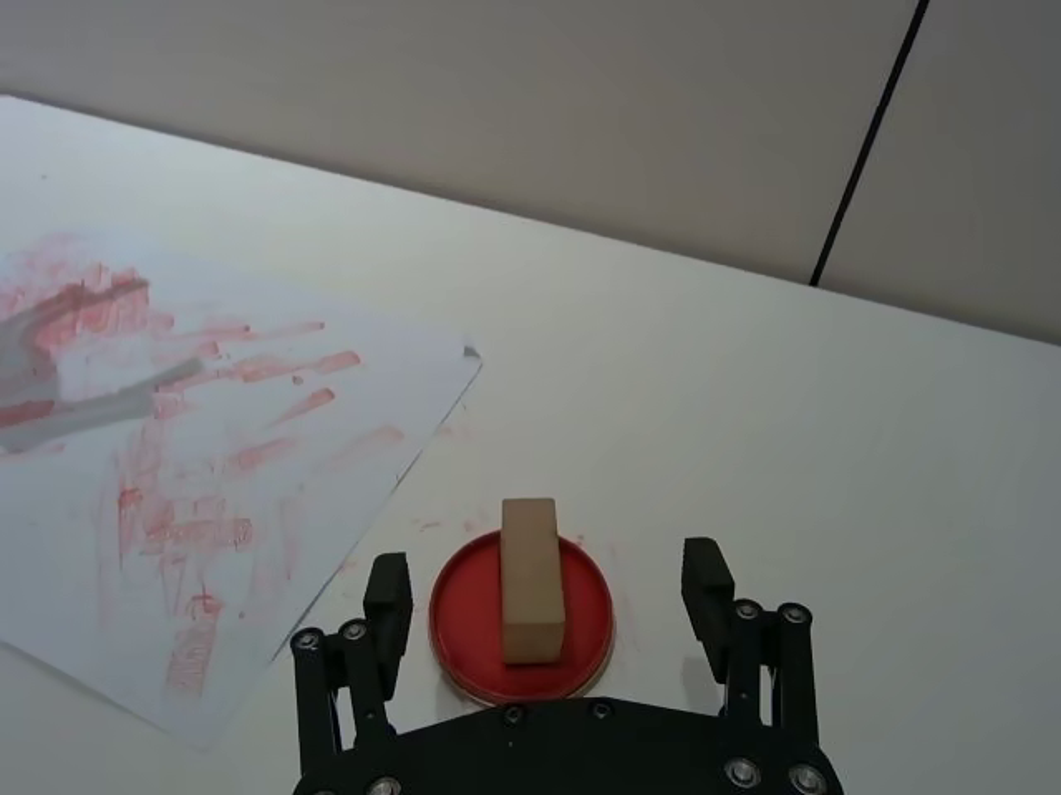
Give me a length estimate for the stamp @ (532, 578). Measure in m. Best guess, 0.056 meters.
Give me the depth of the stamp @ (532, 578). Measure in m. Close to 0.216 meters.
From this photo, how wide is the stamp @ (532, 578)? Measure in m. roughly 0.020 meters
Now find how far the stamp @ (532, 578) is from the paper @ (199, 414). Measure in m. roughly 0.189 meters
